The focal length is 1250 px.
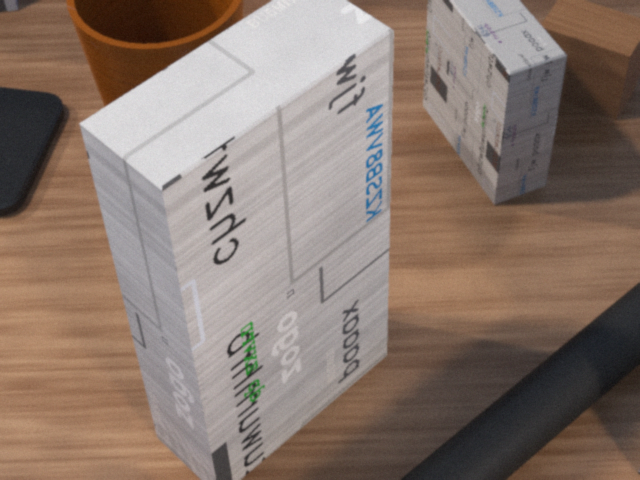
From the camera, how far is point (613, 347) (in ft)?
1.594

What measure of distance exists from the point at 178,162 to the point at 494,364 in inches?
8.29

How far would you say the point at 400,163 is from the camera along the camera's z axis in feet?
1.920

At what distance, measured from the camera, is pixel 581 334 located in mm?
493

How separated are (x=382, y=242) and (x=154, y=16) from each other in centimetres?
17.1

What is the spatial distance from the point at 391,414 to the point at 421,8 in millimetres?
248

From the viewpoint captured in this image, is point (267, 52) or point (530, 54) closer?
point (267, 52)

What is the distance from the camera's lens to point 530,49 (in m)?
0.514

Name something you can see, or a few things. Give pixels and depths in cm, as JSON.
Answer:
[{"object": "box", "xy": [253, 226], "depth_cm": 38.6}]

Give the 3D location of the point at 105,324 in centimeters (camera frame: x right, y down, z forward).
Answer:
(-9.1, 3.6, 53.0)

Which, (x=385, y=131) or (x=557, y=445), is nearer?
(x=385, y=131)

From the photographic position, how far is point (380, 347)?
50.6cm

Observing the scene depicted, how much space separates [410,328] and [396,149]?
0.104 m

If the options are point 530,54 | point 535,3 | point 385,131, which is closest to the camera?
point 385,131

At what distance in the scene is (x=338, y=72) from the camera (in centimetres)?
37.3

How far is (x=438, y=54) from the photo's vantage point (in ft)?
1.863

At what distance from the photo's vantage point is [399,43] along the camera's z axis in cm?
63.9

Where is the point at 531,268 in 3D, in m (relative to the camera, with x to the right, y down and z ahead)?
(0.092, 0.012, 0.543)
